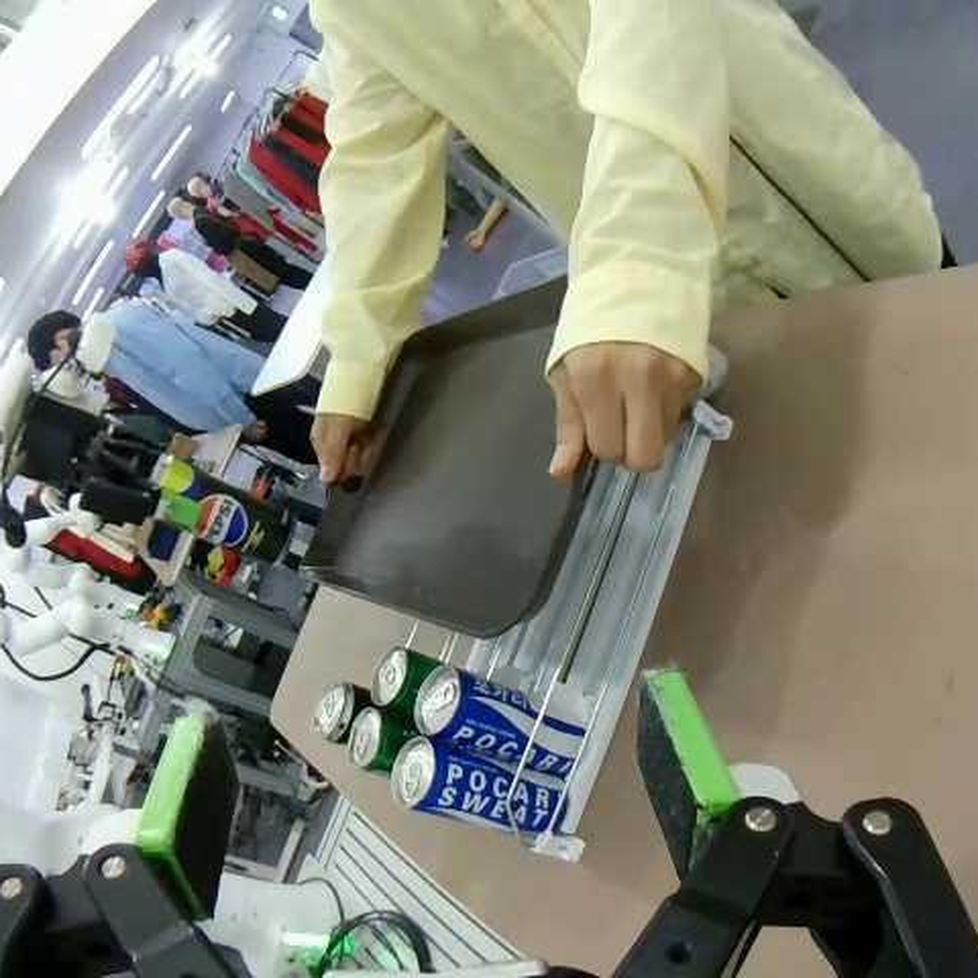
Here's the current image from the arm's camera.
90 millimeters of clearance, enough for the blue can at (487, 718)? Yes or no?
Answer:
Yes.
Can you estimate how far the blue can at (487, 718) is from the green can at (377, 734)?
Answer:
103 millimeters.
How far off is the green can at (377, 734) from whoever took this picture?
Answer:
555 millimeters.
For this image, determine the depth of the blue can at (487, 718).
Answer:
505 millimeters.
